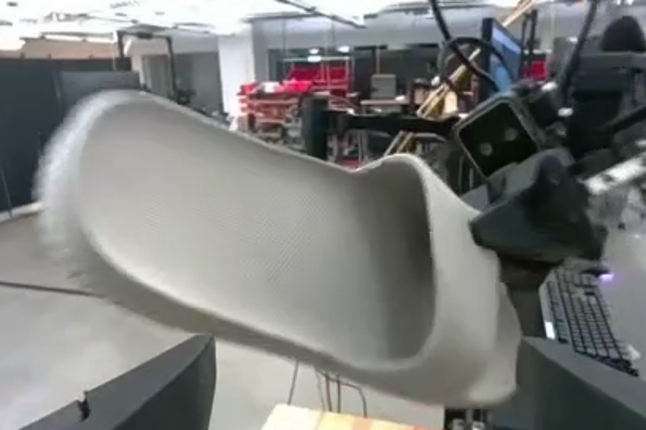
(1) Is the slide at pixel (272, 248) positioned to the left or right of the gripper in this frame?
Solution: left
(2) By how much should the gripper move forward to bring its tips level with the slide at pixel (272, 248)? In inches, please.
Solution: 4.6
